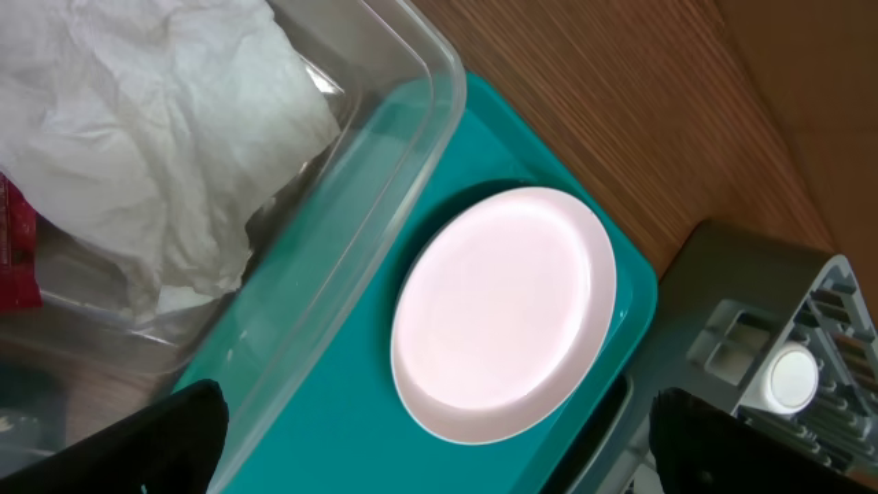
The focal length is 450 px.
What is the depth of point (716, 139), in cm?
39.5
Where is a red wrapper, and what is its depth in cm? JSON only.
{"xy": [22, 280], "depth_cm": 15.8}
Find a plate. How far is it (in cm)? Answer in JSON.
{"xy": [504, 314], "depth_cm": 32.2}
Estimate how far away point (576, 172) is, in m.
0.330
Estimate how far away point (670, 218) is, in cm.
39.3
